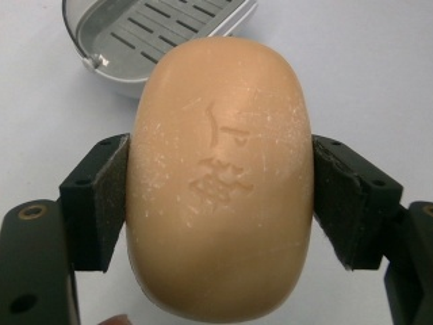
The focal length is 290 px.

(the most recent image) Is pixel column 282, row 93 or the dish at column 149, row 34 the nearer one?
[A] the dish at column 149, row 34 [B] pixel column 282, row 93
B
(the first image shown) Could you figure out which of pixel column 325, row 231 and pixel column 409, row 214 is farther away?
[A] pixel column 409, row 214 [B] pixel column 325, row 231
B
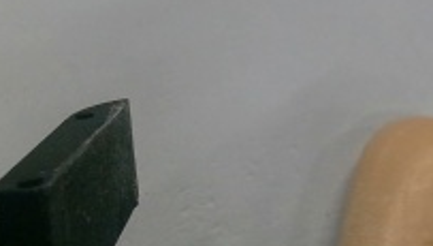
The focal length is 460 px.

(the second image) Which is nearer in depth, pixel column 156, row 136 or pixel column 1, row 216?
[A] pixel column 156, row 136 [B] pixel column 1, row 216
B
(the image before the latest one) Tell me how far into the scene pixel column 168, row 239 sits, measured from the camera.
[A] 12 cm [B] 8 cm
B
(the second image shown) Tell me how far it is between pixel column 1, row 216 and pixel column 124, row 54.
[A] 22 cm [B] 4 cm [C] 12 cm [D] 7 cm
C
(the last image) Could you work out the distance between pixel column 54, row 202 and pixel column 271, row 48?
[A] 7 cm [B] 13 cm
B
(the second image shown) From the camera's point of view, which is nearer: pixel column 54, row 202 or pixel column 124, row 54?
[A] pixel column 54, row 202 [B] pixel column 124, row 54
A
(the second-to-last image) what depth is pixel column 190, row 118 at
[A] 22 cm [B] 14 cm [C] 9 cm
C
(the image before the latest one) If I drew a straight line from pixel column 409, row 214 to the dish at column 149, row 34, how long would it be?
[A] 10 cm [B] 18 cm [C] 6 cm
B
